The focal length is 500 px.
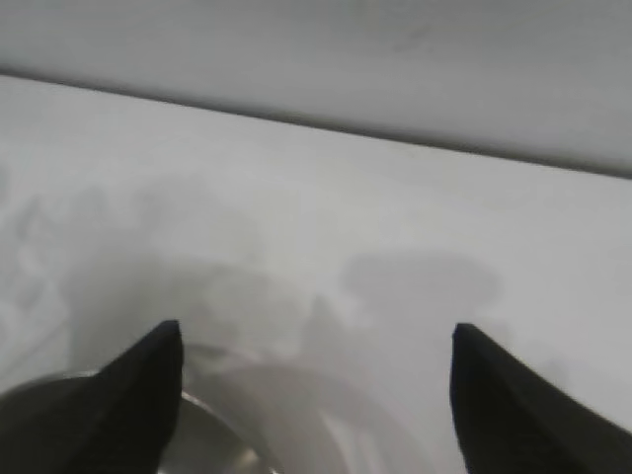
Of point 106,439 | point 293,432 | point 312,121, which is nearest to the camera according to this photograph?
point 106,439

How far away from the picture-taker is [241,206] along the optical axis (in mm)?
371

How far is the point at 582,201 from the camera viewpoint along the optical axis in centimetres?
32.0

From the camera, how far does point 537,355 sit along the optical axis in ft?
0.99

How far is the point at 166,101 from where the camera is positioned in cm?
45.6

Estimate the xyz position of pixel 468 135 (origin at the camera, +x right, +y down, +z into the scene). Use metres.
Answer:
(0.107, -0.065, 0.365)

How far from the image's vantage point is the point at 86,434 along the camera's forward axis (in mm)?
75

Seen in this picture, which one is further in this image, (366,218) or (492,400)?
(366,218)

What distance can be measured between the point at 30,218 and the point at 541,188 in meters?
0.39

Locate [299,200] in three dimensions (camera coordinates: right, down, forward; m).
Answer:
(-0.014, -0.018, 0.361)

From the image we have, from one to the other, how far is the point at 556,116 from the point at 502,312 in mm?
129

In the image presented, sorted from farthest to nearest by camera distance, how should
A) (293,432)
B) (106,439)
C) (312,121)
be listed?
(312,121) > (293,432) > (106,439)

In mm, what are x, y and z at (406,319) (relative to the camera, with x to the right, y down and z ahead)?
(56, 60, 323)

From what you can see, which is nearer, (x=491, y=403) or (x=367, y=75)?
(x=491, y=403)

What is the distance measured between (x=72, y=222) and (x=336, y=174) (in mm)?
213

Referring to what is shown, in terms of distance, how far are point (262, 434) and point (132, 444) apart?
0.25 meters

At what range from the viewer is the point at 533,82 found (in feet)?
1.01

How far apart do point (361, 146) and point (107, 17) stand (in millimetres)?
219

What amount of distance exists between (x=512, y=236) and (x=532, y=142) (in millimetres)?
74

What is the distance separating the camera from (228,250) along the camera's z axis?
0.36 m

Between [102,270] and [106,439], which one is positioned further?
[102,270]

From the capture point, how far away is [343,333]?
1.081 feet

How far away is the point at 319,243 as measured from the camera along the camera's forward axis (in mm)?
349
